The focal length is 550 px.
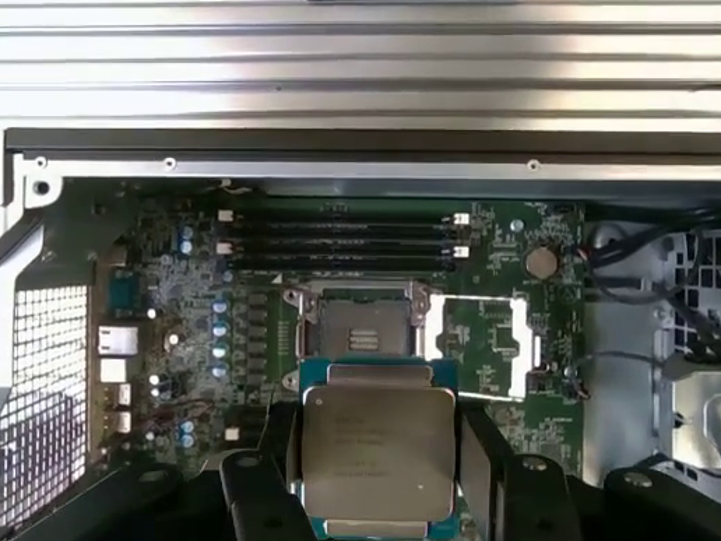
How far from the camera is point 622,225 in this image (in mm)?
384

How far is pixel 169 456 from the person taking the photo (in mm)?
357

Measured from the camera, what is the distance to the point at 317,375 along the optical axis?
160mm

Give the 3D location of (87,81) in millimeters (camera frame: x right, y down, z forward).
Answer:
(-191, -132, 372)

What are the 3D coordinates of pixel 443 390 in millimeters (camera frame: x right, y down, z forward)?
(23, 34, 158)

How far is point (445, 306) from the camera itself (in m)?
0.356

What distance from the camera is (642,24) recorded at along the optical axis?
38.4cm

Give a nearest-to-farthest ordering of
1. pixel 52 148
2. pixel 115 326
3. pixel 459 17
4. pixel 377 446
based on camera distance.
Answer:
pixel 377 446
pixel 52 148
pixel 115 326
pixel 459 17

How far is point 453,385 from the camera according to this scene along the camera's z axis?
16.6 cm

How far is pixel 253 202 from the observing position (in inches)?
13.84

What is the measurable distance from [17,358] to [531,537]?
245 mm

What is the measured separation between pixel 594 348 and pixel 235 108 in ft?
0.972

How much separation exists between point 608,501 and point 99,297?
29.9 centimetres

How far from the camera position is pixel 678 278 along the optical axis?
0.372 meters

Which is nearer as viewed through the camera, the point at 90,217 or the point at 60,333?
the point at 90,217

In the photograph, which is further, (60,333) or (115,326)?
(115,326)

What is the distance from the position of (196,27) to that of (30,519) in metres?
0.314
